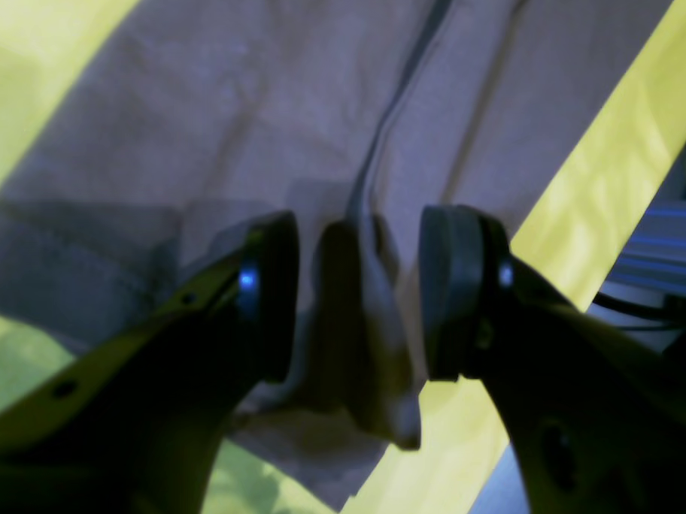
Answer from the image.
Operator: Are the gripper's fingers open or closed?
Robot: Open, with a gap between them
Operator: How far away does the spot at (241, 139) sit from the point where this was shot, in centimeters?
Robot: The camera is 13.7 centimetres from the spot at (241, 139).
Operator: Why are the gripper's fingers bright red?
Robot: They aren't red; they're black.
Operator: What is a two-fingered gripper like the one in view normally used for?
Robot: It is used to grasp, hold and move objects.
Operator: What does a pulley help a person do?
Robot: It helps lift or move a load by changing the direction of a rope's pull or reducing the force needed.
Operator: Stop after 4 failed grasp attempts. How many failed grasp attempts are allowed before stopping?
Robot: 4 attempts
